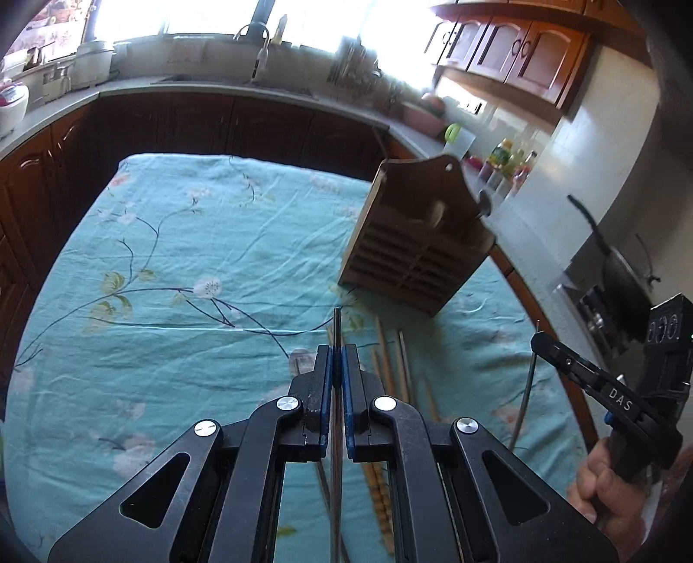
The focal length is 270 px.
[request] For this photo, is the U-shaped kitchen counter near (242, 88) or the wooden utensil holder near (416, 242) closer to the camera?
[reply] Looks like the wooden utensil holder.
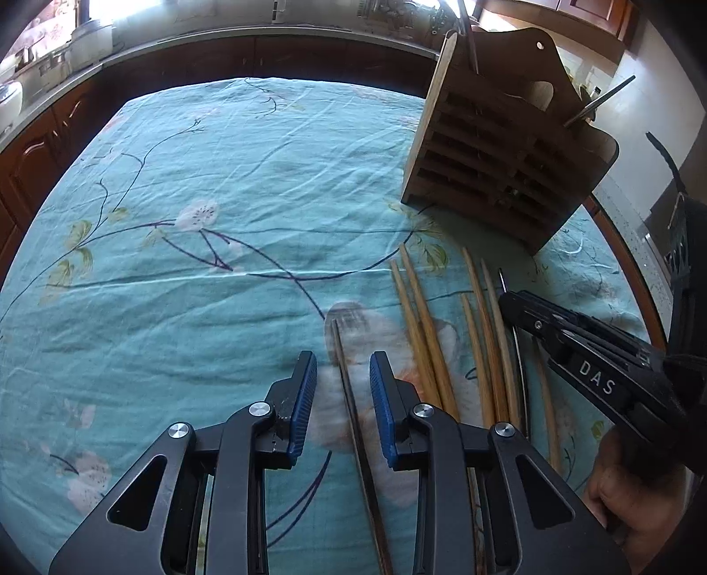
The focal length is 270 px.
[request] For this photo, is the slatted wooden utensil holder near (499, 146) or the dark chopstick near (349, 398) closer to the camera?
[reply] Looks like the dark chopstick.
